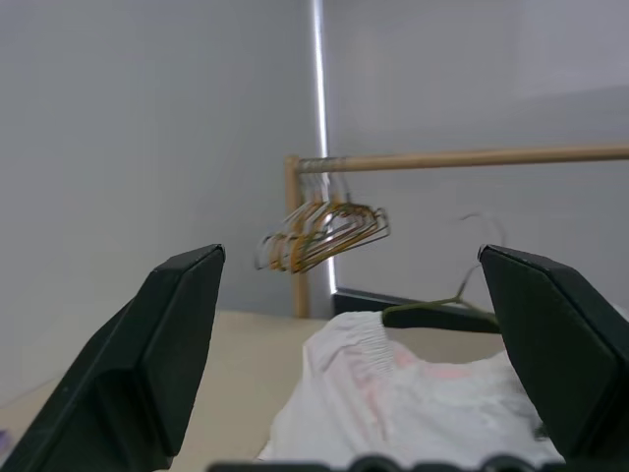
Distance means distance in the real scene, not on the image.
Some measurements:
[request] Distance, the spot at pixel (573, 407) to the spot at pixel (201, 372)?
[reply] ~3.0 inches
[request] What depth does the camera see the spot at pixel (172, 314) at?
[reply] I'd say 2.8 inches.
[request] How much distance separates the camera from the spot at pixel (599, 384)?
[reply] It's 2.5 inches away.
